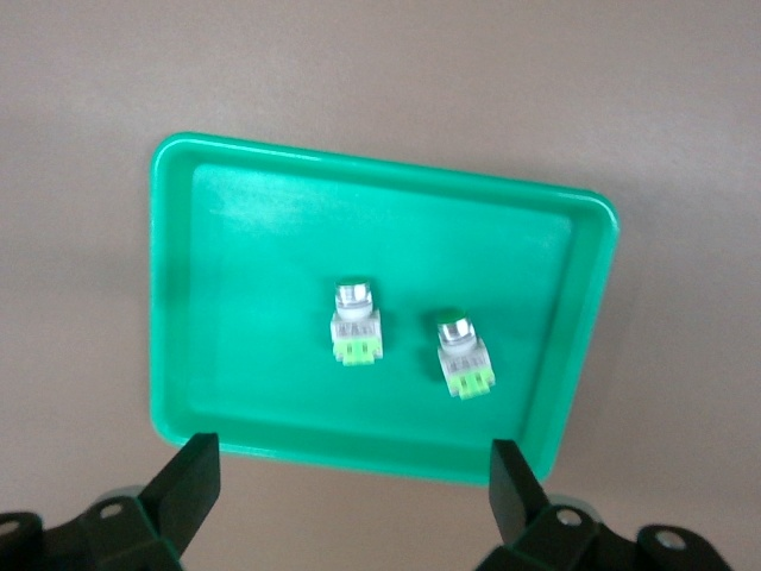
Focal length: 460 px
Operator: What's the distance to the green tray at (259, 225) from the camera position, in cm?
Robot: Along the camera's viewing axis, the green tray at (259, 225) is 35.4 centimeters out.
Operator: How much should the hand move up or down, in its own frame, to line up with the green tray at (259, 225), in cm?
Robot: In the end effector frame, the vertical misalignment between the approach axis and the green tray at (259, 225) is 9.5 centimeters up.
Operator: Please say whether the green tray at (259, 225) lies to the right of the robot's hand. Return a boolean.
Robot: False
